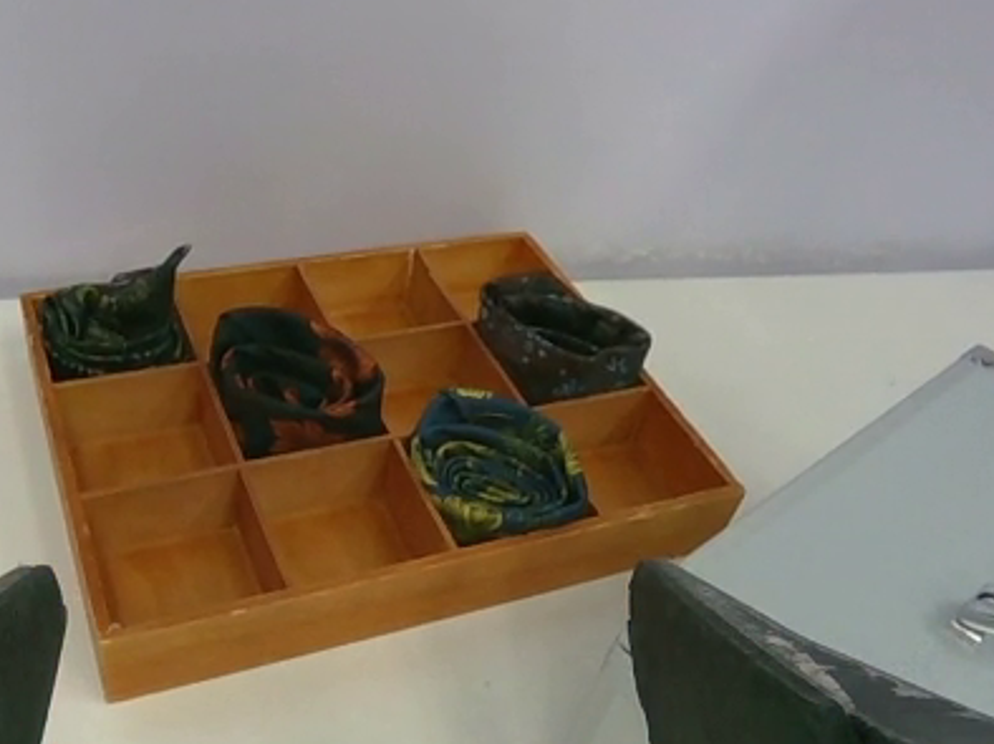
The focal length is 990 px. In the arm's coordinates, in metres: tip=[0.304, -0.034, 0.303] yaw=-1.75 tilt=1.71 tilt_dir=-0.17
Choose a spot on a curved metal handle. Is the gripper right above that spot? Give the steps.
Curved metal handle: pixel (987, 611)
Spot straight below the gripper: below the image
Offset right in the image: about 0.222 m
Offset up in the image: about 0.104 m
Image right, in the arm's axes = (cos(yaw), sin(yaw)) = (cos(-1.75), sin(-1.75)) = (-0.178, -0.984)
Image up, in the arm's axes = (-sin(yaw), cos(yaw)) = (0.984, -0.178)
Move = offset right * image right + offset up * image up = 0.222 * (-0.178, -0.984) + 0.104 * (0.984, -0.178) = (0.063, -0.237) m
Goal = tip + move = (0.304, -0.034) + (0.063, -0.237) = (0.367, -0.271) m
Distance to move = sqrt(0.063^2 + (-0.237)^2) = 0.245 m
Lined up (within 0.02 m)? 0.245 >= 0.02, so no
